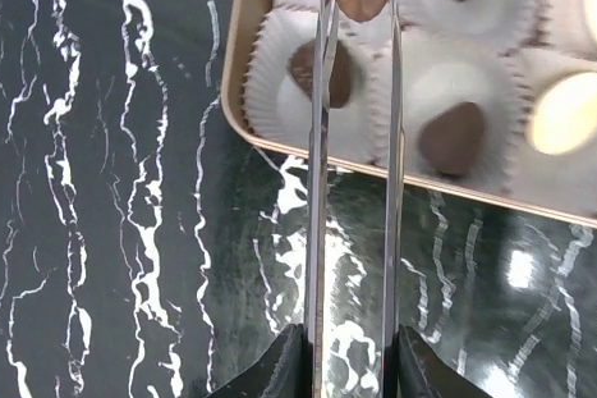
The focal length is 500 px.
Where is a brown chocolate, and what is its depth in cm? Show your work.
Pixel: (450, 138)
Edges: (427, 160), (486, 122)
Apparent span = √((486 − 427)² + (160 − 122)²) = 70 px
Physical span ≈ 3.1 cm
Distance from the camera = focal length × physical span / apparent span = 500 × 3.1 / 70 = 22.1 cm
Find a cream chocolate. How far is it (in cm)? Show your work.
Pixel: (575, 106)
Edges: (548, 89), (595, 136)
Apparent span = √((595 − 548)² + (136 − 89)²) = 66 px
Physical span ≈ 2.9 cm
Distance from the camera = focal length × physical span / apparent span = 500 × 2.9 / 66 = 22.0 cm
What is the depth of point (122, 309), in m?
0.322
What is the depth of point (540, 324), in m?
0.257
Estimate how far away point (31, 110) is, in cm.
31.3
